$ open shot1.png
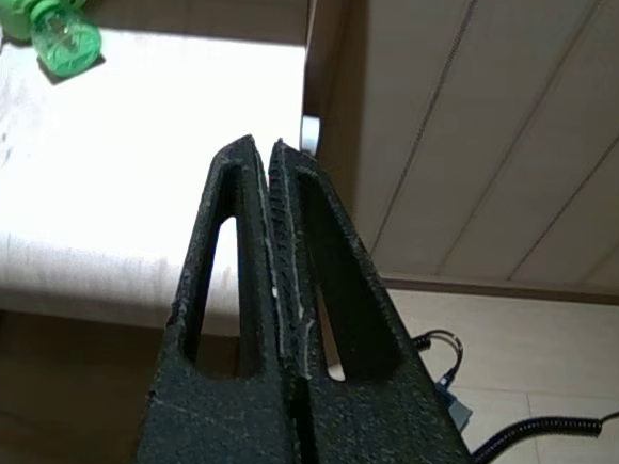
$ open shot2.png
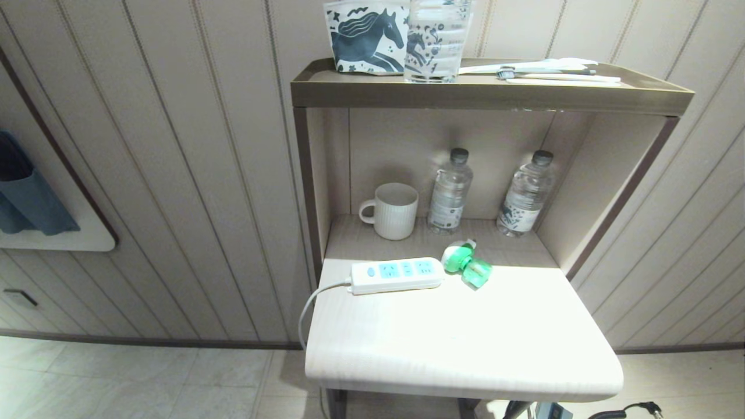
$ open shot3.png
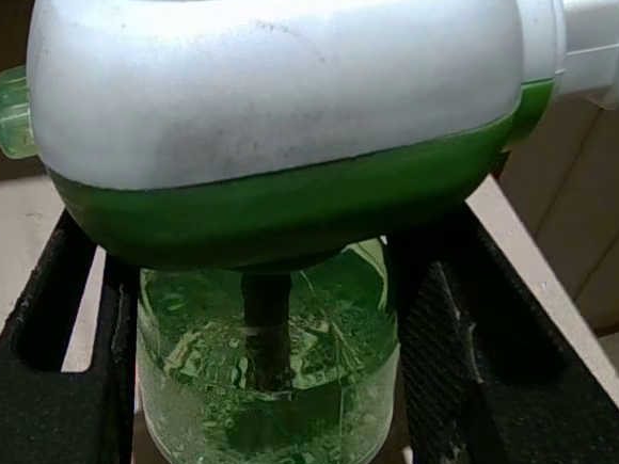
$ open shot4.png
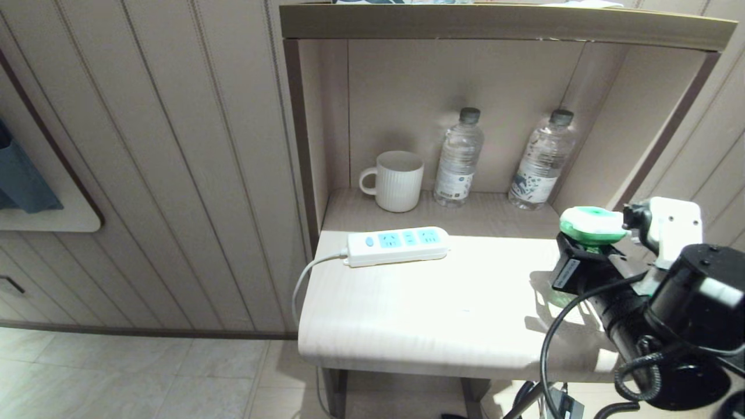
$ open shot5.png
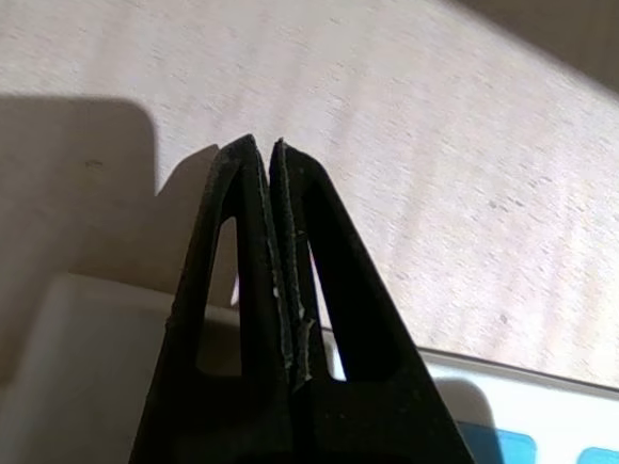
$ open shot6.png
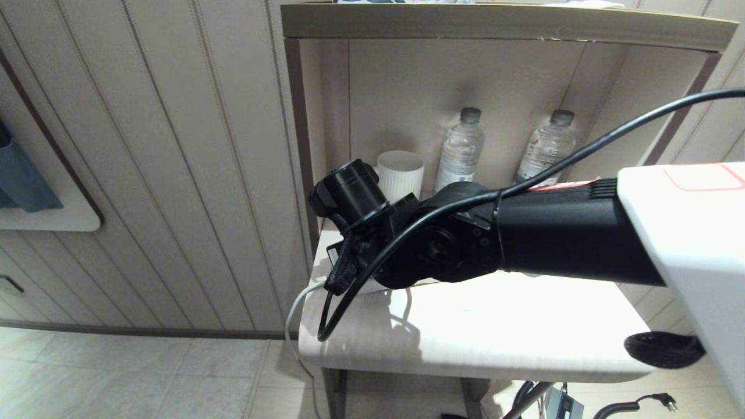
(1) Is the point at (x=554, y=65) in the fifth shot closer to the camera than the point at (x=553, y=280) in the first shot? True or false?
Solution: true
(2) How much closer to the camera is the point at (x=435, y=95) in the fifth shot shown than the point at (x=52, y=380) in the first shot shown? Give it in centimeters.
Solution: 91.4
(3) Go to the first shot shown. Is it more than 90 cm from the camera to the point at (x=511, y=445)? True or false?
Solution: true
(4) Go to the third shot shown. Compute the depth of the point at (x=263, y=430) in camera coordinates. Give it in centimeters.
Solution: 9.8
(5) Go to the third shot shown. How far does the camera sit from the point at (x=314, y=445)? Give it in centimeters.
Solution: 10.1
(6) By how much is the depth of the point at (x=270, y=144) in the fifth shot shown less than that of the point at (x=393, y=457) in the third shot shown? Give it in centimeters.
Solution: 4.0
